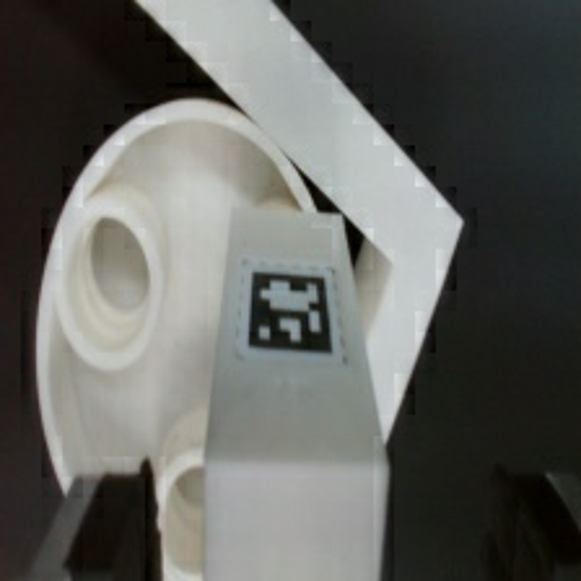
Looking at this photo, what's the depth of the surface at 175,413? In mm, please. 162
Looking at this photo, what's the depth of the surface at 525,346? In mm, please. 201
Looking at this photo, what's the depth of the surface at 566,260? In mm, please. 198
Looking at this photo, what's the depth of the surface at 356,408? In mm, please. 86
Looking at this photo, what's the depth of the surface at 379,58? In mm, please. 166
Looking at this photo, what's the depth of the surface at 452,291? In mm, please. 189
